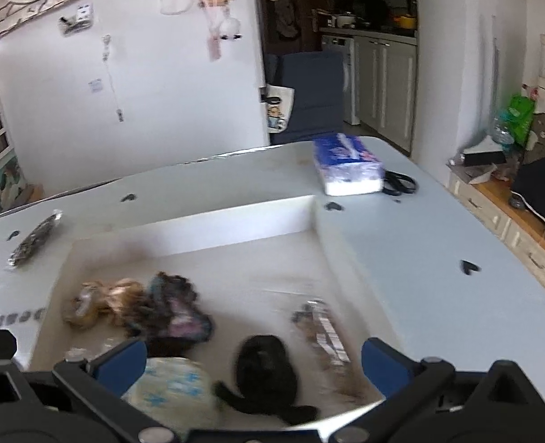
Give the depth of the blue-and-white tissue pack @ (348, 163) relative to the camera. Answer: Close to 0.483 meters.
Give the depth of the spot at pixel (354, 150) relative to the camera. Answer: Close to 0.496 meters.
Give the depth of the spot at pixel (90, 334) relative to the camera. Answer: Close to 0.310 meters.
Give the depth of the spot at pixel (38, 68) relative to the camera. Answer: Close to 1.038 meters.
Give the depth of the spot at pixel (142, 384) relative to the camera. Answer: Close to 0.212 meters.
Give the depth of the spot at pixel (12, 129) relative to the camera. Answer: Close to 1.132 meters.
